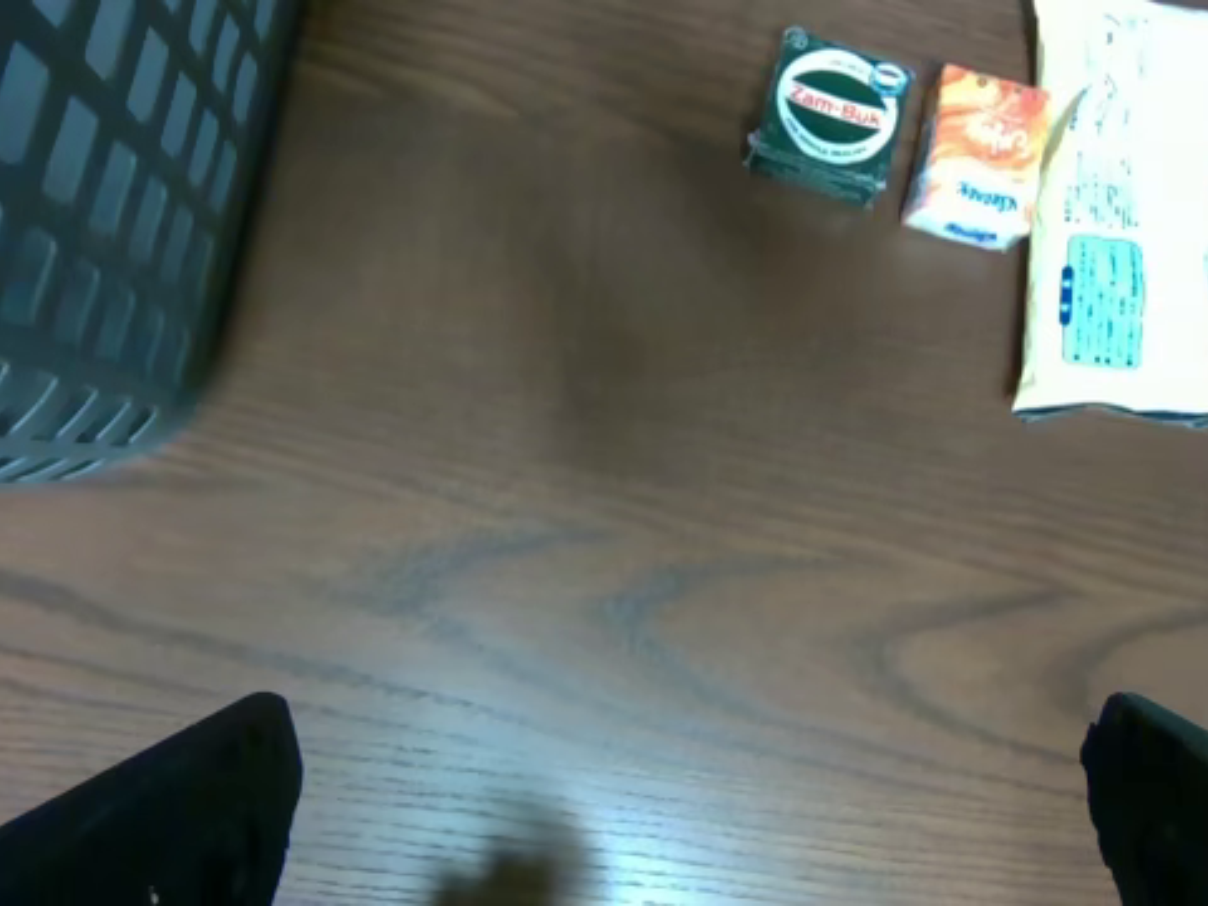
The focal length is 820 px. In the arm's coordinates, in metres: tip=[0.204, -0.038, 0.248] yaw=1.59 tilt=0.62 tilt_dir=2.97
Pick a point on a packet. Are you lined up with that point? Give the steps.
Packet: at (1158, 230)
Where the gripper would land, going straight down: (600, 626)
Offset right in the picture ≈ 0.241 m
Offset up in the picture ≈ 0.176 m
Picture right, in the arm's axes = (cos(yaw), sin(yaw)) = (cos(1.59), sin(1.59)) = (-0.019, 1.000)
Picture up, in the arm's axes = (-sin(yaw), cos(yaw)) = (-1.000, -0.019)
Move = offset right × picture right + offset up × picture up = 0.241 × (-0.019, 1.000) + 0.176 × (-1.000, -0.019) = (-0.181, 0.238) m
Target = tip + move = (0.204, -0.038) + (-0.181, 0.238) = (0.023, 0.200) m
Distance to move = √((-0.181)² + 0.238²) = 0.299 m
Lined up (within 0.02 m)? 0.299 ≥ 0.02, so no
